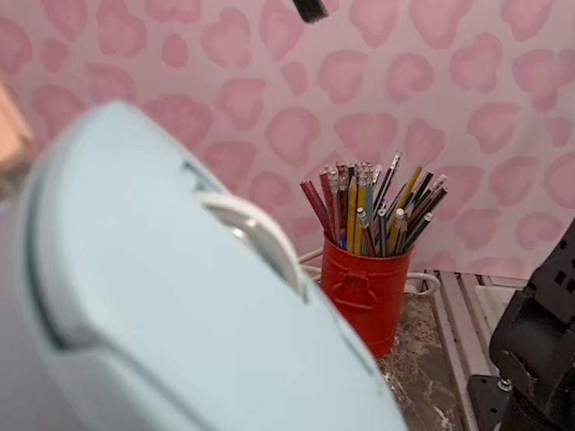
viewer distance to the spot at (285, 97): 26.5 in.
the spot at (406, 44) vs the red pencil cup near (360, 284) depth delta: 4.7 in.
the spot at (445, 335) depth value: 23.4 in.
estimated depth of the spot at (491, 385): 20.0 in.
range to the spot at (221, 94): 26.8 in.
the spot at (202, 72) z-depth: 26.5 in.
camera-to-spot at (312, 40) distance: 25.3 in.
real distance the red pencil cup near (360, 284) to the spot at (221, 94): 12.1 in.
